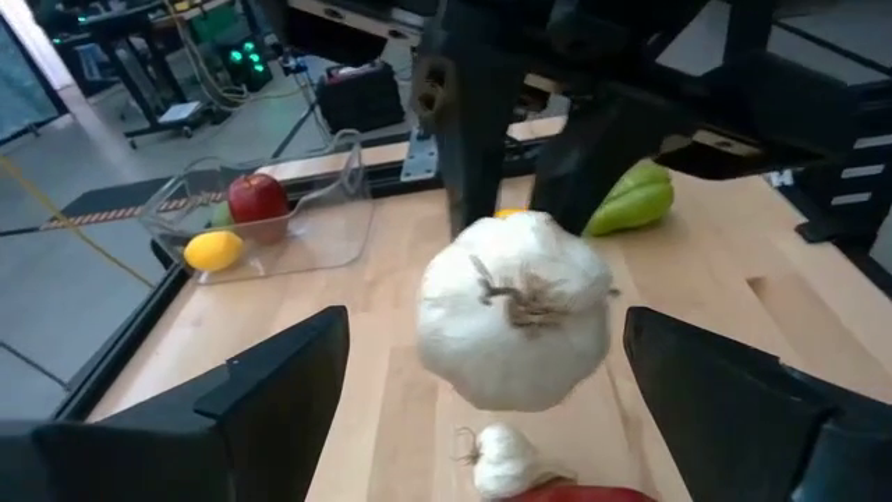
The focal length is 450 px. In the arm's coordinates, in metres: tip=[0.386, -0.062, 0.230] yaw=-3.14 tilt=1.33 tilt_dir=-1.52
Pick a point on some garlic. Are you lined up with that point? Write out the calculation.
Garlic: pixel (516, 280)
Going straight down, the gripper lands at: (490, 334)
Gap right in the picture ≈ 0.008 m
Gap up in the picture ≈ -0.005 m (as if seen from straight overhead; perspective puts the point's pixel above the landing spot)
Picture right, in the arm's axes = (cos(yaw), sin(yaw)) = (cos(-3.14), sin(-3.14)) = (-1.000, -0.002)
Picture up, in the arm's axes = (-sin(yaw), cos(yaw)) = (0.002, -1.000)
Move = gap right * picture right + gap up * picture up = 0.008 * (-1.000, -0.002) + (-0.005) * (0.002, -1.000) = (-0.008, 0.005) m
Goal = tip + move = (0.386, -0.062) + (-0.008, 0.005) = (0.378, -0.057) m
Length of the move = sqrt((-0.008)^2 + 0.005^2) = 0.009 m
Lined up (within 0.02 m)? 0.009 < 0.02, so yes
